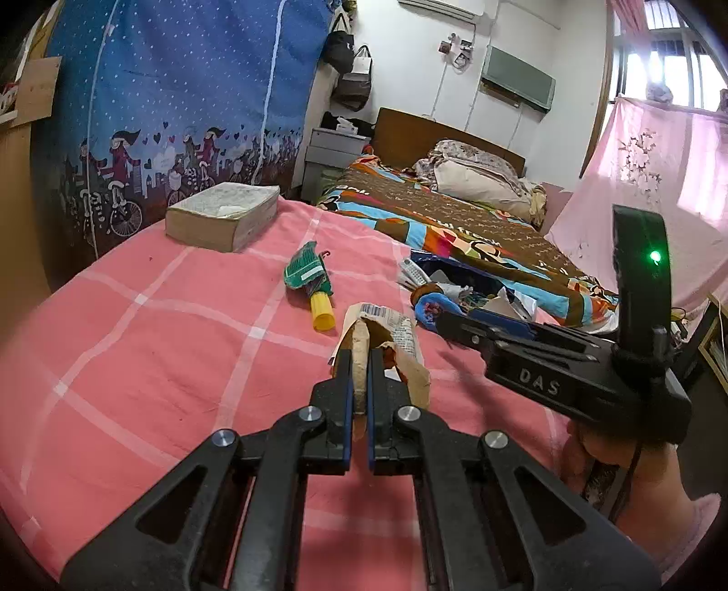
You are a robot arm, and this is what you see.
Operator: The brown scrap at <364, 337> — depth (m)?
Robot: 0.129
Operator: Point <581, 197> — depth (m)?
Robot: 1.315
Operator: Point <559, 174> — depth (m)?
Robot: 1.647
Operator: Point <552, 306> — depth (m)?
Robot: 0.621
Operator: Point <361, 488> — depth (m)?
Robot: 0.114
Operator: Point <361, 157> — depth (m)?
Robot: 1.906
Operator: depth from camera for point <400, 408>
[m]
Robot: 0.079
